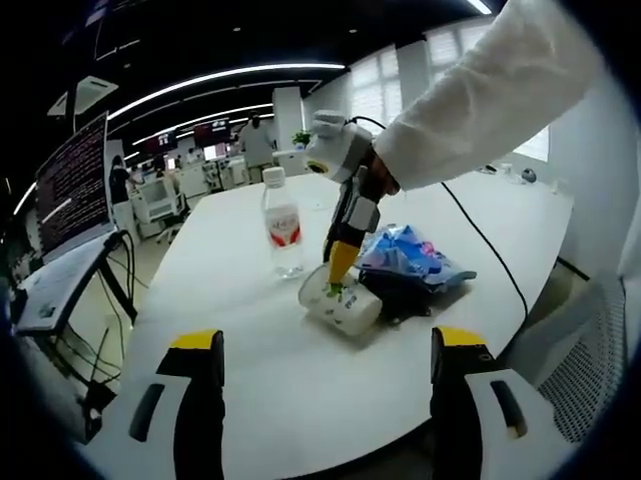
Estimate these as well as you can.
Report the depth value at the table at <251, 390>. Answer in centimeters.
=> 17.6 centimeters.
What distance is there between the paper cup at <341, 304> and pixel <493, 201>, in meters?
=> 0.780 meters.
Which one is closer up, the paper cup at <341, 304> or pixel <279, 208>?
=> The paper cup at <341, 304>.
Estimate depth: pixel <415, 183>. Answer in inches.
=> 9.1 inches.
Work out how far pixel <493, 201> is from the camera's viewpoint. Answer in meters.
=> 0.629 meters.
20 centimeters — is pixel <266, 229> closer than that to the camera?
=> No.
